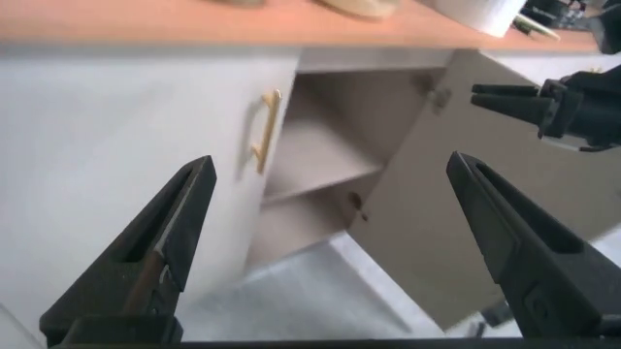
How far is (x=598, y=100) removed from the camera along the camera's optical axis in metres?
0.313

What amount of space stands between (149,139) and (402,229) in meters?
0.671

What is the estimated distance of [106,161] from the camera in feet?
1.120

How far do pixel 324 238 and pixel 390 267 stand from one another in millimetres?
210

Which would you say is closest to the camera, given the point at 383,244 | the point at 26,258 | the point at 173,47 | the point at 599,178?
the point at 173,47

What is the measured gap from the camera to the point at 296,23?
400 mm

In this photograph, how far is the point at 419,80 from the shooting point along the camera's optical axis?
0.670 meters

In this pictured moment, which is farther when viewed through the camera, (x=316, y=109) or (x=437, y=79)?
(x=316, y=109)

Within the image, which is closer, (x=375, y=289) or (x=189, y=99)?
(x=189, y=99)

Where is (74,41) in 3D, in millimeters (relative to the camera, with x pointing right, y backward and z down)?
(-186, -247, -110)

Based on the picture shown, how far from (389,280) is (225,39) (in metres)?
0.993

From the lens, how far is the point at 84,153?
1.050ft

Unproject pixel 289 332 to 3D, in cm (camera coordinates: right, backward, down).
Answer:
(-5.6, -89.5, 43.3)

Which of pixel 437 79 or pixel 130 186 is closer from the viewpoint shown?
pixel 130 186

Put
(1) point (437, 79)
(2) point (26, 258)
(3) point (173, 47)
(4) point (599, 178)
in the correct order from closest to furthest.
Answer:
(3) point (173, 47), (2) point (26, 258), (4) point (599, 178), (1) point (437, 79)

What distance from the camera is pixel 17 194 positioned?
12.40 inches

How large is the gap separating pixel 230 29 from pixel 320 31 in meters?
0.120

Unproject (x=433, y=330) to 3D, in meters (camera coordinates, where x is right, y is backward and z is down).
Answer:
(0.398, -1.008, 0.483)

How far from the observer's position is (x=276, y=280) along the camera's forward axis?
38.94 inches

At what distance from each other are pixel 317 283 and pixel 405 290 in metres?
0.273

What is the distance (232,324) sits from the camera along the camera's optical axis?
0.865 meters

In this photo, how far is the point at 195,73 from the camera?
31.7 cm

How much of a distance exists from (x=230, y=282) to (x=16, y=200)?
0.552 meters
